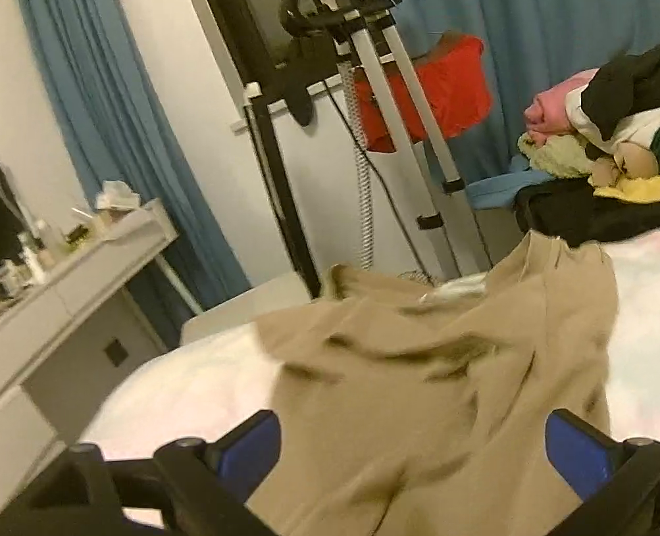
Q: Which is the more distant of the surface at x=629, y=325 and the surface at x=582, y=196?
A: The surface at x=582, y=196
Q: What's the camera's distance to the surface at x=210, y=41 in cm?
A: Approx. 152.8 cm
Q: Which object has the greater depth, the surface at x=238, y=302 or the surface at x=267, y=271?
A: The surface at x=267, y=271
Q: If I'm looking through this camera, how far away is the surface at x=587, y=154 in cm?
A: Approx. 95.1 cm
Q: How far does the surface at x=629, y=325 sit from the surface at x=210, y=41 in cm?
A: Approx. 160.3 cm
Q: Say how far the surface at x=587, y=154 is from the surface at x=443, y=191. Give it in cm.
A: Approx. 34.5 cm
